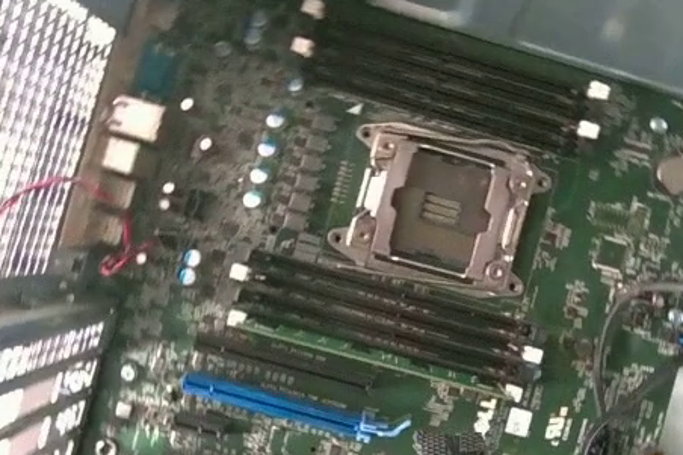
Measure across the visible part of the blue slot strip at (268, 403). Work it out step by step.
Real span ≈ 11.0 cm
Edges: (182, 384), (400, 433)
Span in pixels = √((400 - 182)² + (433 - 384)²) = 223 px
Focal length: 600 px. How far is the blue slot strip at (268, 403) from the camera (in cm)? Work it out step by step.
Distance = focal length × real span / span in pixels = 600 × 11.0 / 223 = 29.6 cm
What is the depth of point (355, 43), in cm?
30.8
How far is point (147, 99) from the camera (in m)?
0.295
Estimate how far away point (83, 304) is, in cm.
27.4
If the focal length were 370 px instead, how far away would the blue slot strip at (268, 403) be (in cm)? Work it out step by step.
Distance = focal length × real span / span in pixels = 370 × 11.0 / 223 = 18.3 cm
